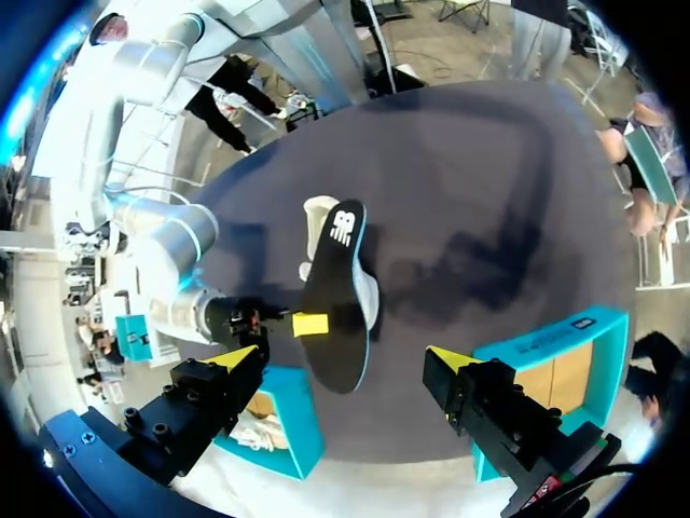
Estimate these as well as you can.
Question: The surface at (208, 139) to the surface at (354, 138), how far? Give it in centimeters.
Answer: approx. 230.1 cm

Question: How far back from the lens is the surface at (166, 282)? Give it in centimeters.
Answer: approx. 30.8 cm

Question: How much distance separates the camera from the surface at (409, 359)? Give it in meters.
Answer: approx. 0.449 m

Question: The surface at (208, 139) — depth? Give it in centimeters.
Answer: approx. 190.3 cm

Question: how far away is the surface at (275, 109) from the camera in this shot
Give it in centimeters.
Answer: approx. 151.6 cm

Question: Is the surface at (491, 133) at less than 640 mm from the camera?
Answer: yes

